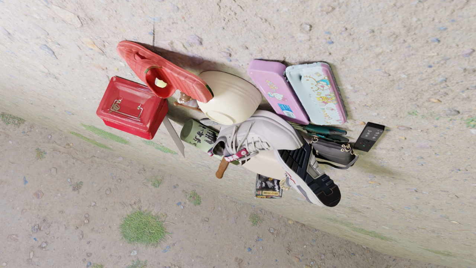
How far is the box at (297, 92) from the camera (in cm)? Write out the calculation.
Opposite edges: (250, 63), (345, 121)
Actual size across the line of sight ≈ 21.4 cm
Size in pixels = √((345 - 250)² + (121 - 63)²) = 111 px
Focal length ≈ 340 px
Distance = focal length × actual size / size in pixels = 340 × 21.4 / 111 = 65.5 cm
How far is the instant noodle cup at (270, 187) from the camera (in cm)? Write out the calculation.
Opposite edges: (254, 190), (282, 190)
Actual size across the line of sight ≈ 11.0 cm
Size in pixels = 282 - 254 = 28 px
Distance = focal length × actual size / size in pixels = 340 × 11.0 / 28 = 133.6 cm
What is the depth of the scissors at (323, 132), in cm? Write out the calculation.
Opposite edges: (290, 124), (346, 132)
Actual size across the line of sight ≈ 13.4 cm
Size in pixels = √((346 - 290)² + (132 - 124)²) = 57 px
Distance = focal length × actual size / size in pixels = 340 × 13.4 / 57 = 79.9 cm
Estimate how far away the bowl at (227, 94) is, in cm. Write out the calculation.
Opposite edges: (197, 101), (261, 101)
Actual size across the line of sight ≈ 14.2 cm
Size in pixels = 261 - 197 = 64 px
Distance = focal length × actual size / size in pixels = 340 × 14.2 / 64 = 75.4 cm
